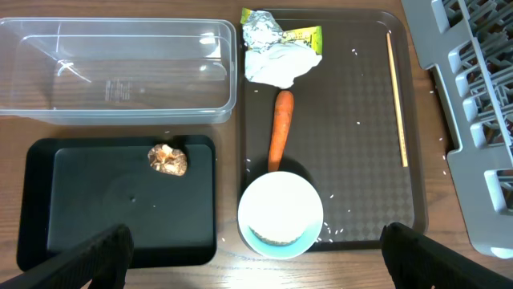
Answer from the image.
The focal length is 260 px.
### Is the carrot stick within 4 centimetres of the gripper's line of approach? True or false?
False

### Could you estimate how far the white bowl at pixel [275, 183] is from the camera? Reply in plain English.
Roughly 37.4 centimetres from the viewpoint.

### Report the distance the carrot stick lies ahead of the fingertips along the gripper's heading. Reply in plain English.
About 32.4 centimetres.

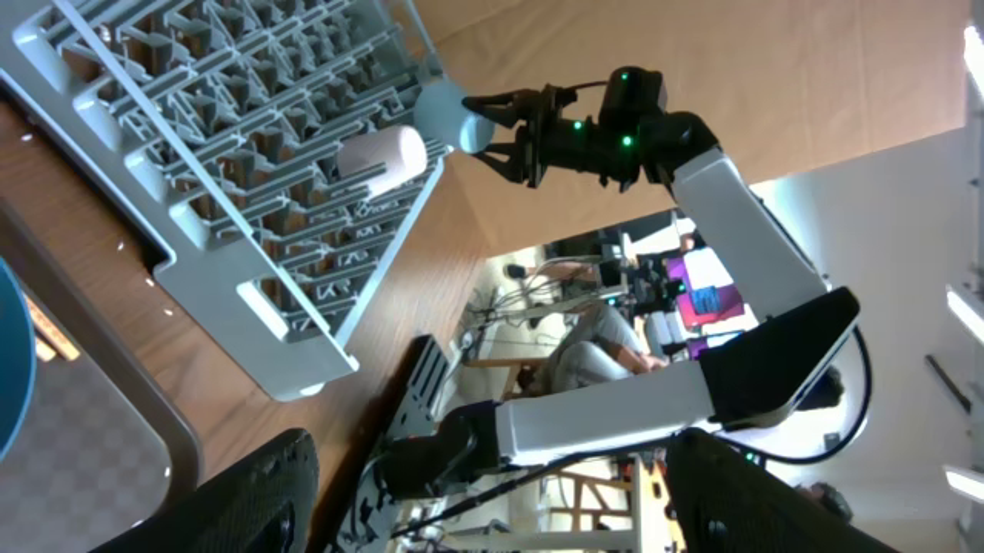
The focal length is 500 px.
### Could you estimate how far the blue plate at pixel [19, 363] is from the camera? Reply in plain English.
Roughly 25.7 centimetres from the viewpoint.

